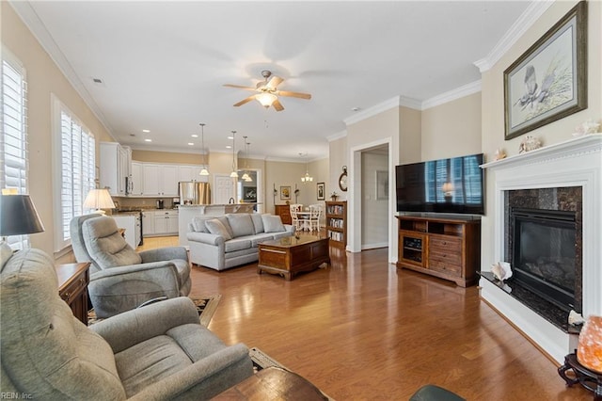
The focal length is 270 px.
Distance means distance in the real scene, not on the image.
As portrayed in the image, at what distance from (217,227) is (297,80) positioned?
2834mm

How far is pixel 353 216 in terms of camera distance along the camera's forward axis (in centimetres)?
582

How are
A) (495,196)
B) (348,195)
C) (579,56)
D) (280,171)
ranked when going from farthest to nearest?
(280,171) > (348,195) > (495,196) > (579,56)

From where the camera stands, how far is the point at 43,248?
275cm

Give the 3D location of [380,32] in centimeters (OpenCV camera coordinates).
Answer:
(83, -175, 280)

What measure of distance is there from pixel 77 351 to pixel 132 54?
339cm

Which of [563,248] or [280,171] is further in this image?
[280,171]

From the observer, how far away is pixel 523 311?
8.11 feet

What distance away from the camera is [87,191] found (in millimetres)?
4426

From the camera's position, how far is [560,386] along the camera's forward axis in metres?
1.79

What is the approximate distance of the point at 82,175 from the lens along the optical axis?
412 cm

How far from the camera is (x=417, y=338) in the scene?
2383 millimetres

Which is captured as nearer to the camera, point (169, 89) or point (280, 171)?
point (169, 89)

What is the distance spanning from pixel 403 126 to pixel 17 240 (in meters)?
5.17

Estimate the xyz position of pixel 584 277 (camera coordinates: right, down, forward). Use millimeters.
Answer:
(2016, 545, 1909)

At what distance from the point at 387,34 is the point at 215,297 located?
3589 millimetres

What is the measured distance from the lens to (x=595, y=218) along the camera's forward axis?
1835mm

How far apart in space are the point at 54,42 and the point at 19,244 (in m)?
2.21

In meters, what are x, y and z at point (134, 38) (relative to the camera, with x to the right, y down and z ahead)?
(-1.77, -1.72, 2.85)

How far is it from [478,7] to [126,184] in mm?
7587

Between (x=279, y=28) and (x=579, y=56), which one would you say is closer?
(x=579, y=56)

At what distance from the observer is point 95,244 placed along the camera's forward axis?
2580 mm

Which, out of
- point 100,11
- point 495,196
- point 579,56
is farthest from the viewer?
point 495,196
